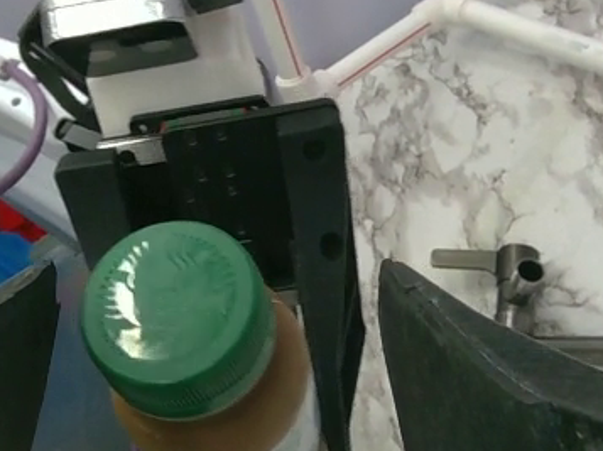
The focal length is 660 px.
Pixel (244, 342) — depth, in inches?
5.2
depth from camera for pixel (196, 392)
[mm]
132
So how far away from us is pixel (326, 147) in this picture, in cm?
21.2
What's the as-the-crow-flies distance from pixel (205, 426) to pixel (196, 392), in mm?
19
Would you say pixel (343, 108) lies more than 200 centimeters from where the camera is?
Nope.
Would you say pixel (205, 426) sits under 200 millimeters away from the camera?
Yep.
